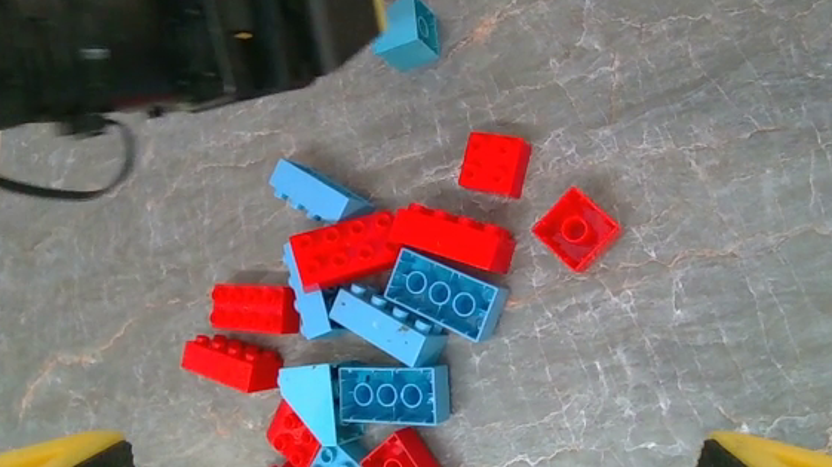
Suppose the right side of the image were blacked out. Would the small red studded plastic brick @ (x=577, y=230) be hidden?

yes

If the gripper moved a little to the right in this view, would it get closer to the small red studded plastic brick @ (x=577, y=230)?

yes

